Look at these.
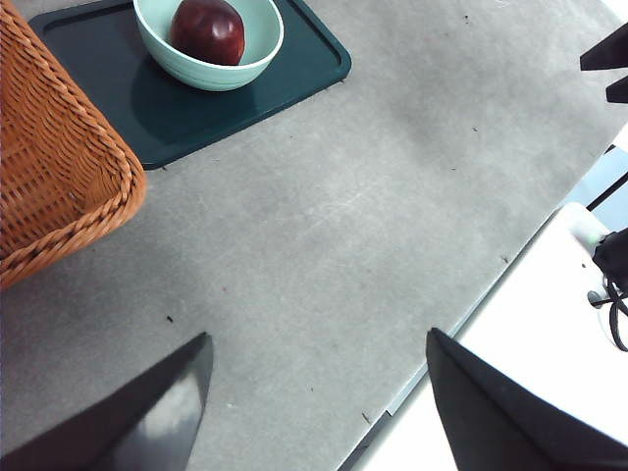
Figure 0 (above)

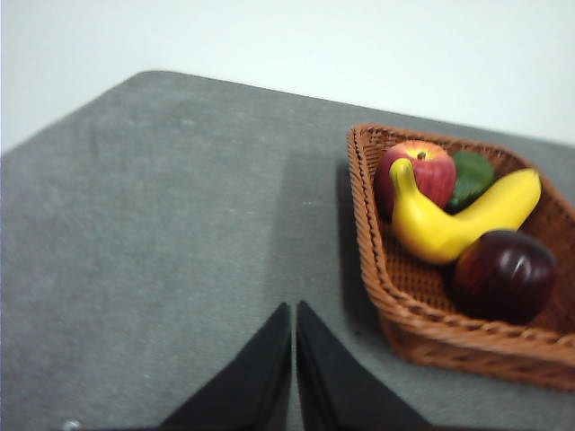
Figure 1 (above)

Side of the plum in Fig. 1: right.
